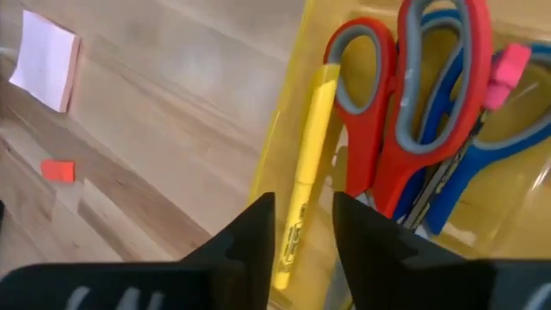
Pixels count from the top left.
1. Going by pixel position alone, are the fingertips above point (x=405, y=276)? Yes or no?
Yes
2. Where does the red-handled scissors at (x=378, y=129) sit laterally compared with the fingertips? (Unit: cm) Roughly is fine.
Right by 3 cm
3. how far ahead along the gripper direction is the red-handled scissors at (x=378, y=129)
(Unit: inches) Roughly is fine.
1 in
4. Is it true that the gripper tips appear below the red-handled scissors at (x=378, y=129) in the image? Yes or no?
Yes
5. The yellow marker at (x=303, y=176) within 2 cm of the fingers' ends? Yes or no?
No
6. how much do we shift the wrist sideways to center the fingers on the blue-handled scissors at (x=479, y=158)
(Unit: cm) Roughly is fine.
Right by 8 cm
